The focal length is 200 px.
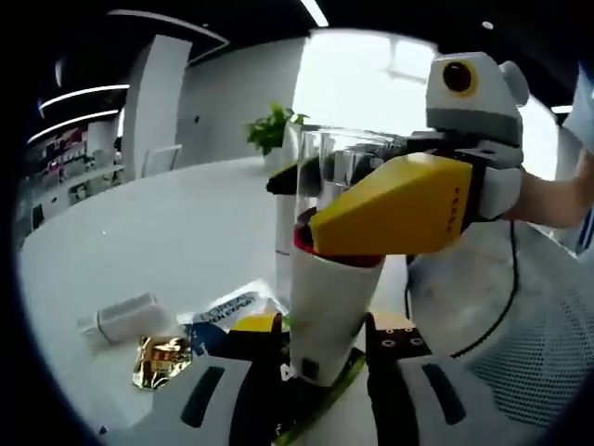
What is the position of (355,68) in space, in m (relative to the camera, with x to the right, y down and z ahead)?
(0.479, -1.943, 1.762)

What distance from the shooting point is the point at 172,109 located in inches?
69.23

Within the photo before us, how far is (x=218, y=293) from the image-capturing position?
0.203 m

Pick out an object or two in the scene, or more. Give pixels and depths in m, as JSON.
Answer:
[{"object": "white bottle", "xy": [327, 311], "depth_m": 0.077}, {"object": "table", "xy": [176, 232], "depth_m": 0.305}]

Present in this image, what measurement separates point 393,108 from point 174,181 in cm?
228.8

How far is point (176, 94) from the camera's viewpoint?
66.52 inches

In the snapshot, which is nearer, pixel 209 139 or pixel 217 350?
pixel 217 350

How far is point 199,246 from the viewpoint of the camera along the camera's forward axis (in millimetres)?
280

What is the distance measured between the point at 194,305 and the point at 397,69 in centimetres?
272.9

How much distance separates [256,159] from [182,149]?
231.8 cm

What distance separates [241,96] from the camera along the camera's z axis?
213.5 centimetres

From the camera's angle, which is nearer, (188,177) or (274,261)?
(274,261)

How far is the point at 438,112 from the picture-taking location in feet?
0.337

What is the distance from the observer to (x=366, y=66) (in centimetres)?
172.4

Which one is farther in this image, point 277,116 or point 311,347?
point 277,116

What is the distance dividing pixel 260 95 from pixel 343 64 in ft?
3.791

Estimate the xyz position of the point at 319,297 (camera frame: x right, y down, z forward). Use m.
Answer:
(0.001, 0.027, 0.075)

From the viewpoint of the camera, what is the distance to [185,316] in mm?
159
